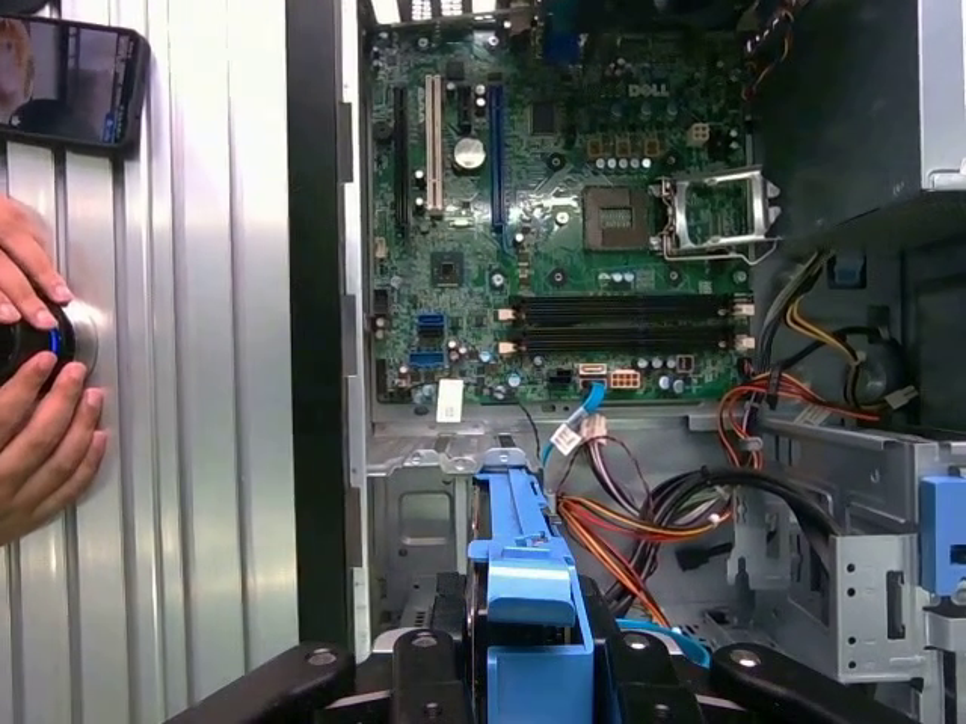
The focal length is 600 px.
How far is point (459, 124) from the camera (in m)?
0.379
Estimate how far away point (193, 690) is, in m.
0.415
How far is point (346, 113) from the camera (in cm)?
23.4
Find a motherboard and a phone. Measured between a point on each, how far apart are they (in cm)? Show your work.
Motherboard: pixel (529, 282), depth ≈ 38.7 cm
Phone: pixel (71, 76), depth ≈ 38.9 cm
Gap in the image plane ≈ 33.0 cm
Depth gap = 38.9 - 38.7 = 0.2 cm
Straight-line distance = √(gap in the image plane² + depth gap²) = √(33.0² + 0.2²) = 33.0 cm
